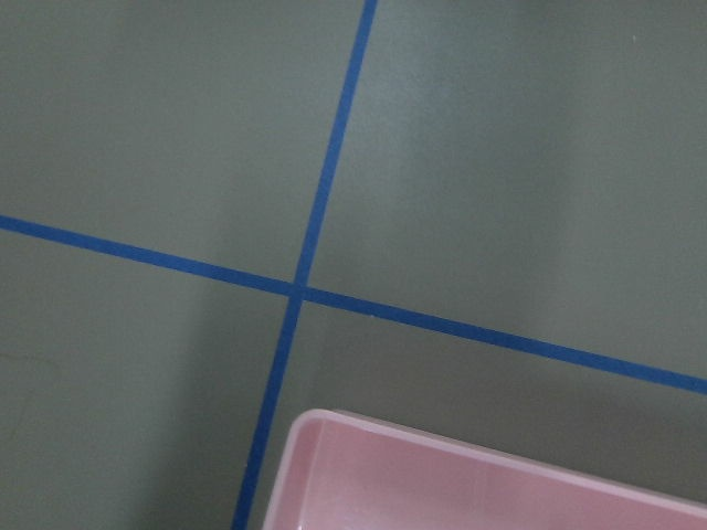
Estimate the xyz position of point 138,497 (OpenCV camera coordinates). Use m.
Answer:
(-0.149, 0.162, 0.352)

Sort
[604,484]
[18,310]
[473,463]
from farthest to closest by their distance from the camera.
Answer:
[18,310], [473,463], [604,484]

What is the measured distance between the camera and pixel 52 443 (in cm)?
35.9

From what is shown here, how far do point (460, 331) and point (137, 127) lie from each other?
11.49 inches

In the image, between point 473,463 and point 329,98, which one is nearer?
point 473,463

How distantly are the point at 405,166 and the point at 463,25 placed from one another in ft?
0.417

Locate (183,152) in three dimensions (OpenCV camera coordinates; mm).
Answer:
(-132, -85, 394)

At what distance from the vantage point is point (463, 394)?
0.361 metres

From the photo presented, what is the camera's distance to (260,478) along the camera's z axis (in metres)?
0.353

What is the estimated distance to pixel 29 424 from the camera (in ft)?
1.185

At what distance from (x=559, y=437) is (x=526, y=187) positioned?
0.182 meters

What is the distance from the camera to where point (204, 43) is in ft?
1.343

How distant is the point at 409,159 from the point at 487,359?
0.523 ft

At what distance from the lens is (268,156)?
39.3 centimetres

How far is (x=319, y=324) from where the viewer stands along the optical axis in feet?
1.215

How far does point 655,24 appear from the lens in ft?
1.336

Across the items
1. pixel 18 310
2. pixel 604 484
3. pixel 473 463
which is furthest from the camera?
pixel 18 310

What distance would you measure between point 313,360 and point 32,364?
20.3 cm

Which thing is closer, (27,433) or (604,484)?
(604,484)

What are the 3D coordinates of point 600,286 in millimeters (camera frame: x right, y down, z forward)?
(179, 17, 372)

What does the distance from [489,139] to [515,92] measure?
0.045 m

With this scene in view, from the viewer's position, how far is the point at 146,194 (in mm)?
389

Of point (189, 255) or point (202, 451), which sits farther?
point (189, 255)
